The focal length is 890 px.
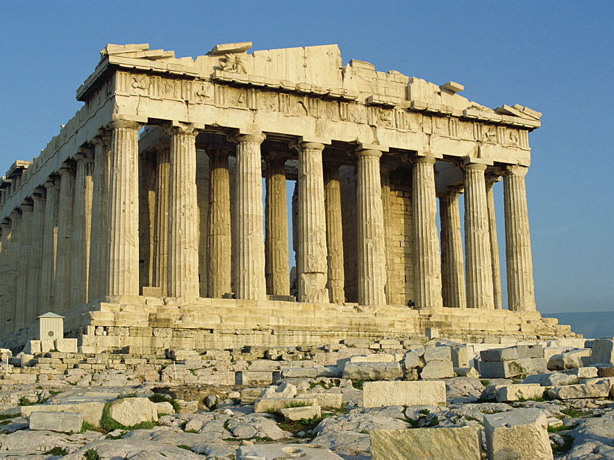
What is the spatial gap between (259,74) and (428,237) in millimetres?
10116

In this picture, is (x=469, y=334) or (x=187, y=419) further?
(x=469, y=334)

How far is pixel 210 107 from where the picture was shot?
34.6m

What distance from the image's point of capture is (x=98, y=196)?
34787 millimetres

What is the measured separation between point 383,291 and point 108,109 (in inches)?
522

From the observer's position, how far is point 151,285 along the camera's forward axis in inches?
1487

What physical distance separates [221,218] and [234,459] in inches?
1062

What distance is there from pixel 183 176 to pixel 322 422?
20710 millimetres

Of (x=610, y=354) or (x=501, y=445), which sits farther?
(x=610, y=354)

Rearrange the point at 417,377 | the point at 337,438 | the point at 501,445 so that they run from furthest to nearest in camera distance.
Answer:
the point at 417,377 → the point at 337,438 → the point at 501,445

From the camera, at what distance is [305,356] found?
26329mm

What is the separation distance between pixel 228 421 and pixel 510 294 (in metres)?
27.4

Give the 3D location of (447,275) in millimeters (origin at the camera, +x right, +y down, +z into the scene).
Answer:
(6923, 2222, 43735)

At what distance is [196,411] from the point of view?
16307mm

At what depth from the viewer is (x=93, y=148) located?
3706 centimetres

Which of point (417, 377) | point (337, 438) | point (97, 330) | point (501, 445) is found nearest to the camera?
point (501, 445)

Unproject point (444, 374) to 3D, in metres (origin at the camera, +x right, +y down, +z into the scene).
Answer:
(2.98, 3.14, 19.28)

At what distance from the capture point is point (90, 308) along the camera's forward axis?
30.8m

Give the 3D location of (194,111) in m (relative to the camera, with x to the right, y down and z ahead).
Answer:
(-4.36, -4.59, 34.20)

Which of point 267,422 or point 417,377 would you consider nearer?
point 267,422

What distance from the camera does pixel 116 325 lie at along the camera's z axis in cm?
2954

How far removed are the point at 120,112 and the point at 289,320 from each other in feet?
32.9

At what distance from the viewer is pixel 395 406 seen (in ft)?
50.2
